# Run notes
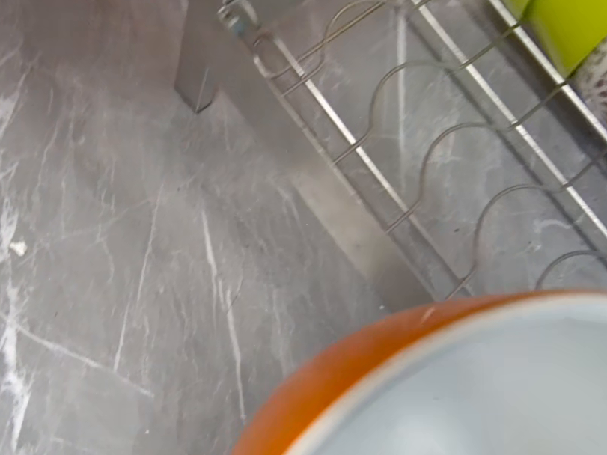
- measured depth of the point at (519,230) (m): 0.320
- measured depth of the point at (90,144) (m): 0.248
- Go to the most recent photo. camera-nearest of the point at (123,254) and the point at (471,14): point at (123,254)
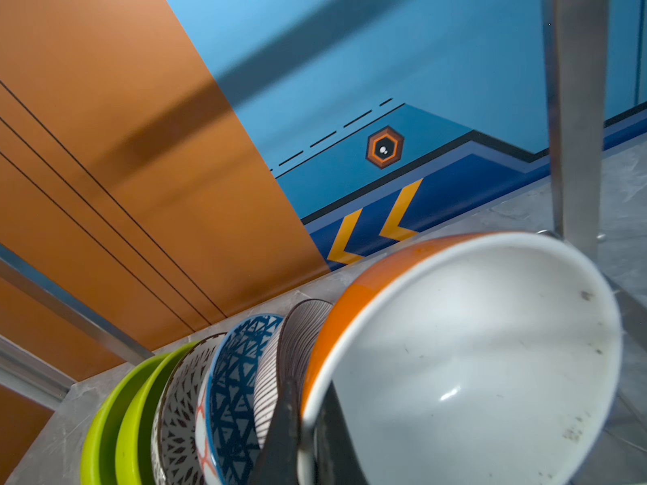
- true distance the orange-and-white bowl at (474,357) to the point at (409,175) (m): 0.260
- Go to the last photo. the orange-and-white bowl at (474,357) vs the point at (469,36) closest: orange-and-white bowl at (474,357)
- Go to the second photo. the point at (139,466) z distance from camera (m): 0.147
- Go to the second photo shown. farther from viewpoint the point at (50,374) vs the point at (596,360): point at (50,374)
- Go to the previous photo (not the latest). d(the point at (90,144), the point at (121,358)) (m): 0.104
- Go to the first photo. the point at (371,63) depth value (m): 0.327
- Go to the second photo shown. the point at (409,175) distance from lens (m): 0.351
